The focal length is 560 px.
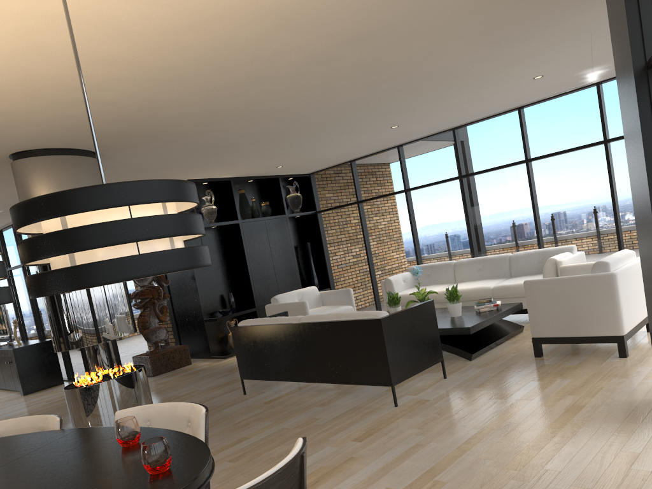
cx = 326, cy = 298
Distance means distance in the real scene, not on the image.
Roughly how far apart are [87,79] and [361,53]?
6.21 ft

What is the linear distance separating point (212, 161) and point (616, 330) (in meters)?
5.05

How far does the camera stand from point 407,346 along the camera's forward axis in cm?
480

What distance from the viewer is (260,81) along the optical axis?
4.32 m

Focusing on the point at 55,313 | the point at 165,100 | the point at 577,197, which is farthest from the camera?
the point at 577,197

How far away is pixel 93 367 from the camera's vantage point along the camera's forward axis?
535 cm

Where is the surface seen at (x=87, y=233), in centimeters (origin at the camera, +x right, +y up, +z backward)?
(-62, 17, -147)

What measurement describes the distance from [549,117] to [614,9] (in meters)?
4.15

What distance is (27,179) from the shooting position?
5051 millimetres

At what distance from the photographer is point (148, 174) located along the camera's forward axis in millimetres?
7332

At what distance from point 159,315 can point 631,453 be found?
6.84 metres

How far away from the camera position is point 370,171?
928 cm

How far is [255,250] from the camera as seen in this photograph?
9.11 metres

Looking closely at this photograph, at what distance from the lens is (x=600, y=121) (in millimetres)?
6848

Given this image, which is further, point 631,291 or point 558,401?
point 631,291

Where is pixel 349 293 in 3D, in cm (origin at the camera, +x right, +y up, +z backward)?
(33, 6, -804)

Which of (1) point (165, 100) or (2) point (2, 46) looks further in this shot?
(1) point (165, 100)

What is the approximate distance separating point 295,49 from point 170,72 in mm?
856

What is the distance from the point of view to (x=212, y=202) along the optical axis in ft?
29.5

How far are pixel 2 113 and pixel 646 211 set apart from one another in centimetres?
425

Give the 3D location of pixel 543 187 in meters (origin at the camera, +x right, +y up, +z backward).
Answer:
(2.89, 1.47, -7.46)

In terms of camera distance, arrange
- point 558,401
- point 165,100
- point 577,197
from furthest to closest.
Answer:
point 577,197, point 165,100, point 558,401
